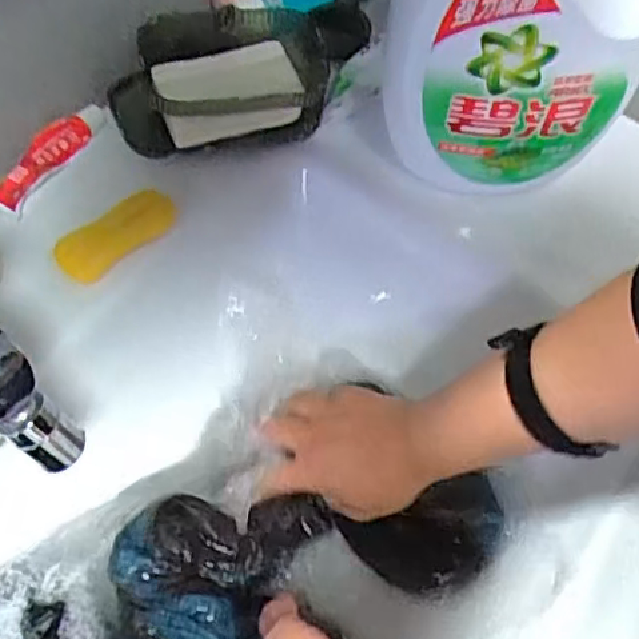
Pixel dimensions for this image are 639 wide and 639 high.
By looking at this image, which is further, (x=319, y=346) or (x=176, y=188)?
(x=319, y=346)

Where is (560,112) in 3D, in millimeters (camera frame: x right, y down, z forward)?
(160, -137, 507)

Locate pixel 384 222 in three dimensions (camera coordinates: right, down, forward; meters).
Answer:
(0.049, -0.074, 0.580)

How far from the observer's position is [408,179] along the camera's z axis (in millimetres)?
584

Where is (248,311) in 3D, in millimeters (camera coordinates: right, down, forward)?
(-55, -6, 599)

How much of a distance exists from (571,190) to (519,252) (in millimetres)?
64

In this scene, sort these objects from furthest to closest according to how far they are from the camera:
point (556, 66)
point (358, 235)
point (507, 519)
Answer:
1. point (358, 235)
2. point (507, 519)
3. point (556, 66)

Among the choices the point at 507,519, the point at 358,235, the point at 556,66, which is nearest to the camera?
the point at 556,66

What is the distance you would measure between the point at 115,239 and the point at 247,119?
0.126 m

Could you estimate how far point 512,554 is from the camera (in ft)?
1.679

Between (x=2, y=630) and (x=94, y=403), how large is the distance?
15.0 cm

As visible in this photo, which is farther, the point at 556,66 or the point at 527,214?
the point at 527,214

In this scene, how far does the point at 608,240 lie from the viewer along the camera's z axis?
57.0 centimetres

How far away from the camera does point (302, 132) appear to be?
58.9 centimetres

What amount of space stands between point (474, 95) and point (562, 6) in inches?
3.07

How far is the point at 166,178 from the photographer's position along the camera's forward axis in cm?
55.0

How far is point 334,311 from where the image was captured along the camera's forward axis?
60.0cm

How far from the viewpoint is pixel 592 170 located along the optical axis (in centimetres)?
57.8

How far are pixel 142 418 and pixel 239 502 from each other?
0.101 m

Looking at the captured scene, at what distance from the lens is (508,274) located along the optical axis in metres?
0.568

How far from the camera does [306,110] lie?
0.571m

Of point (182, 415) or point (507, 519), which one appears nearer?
point (507, 519)

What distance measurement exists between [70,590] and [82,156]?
0.301 meters
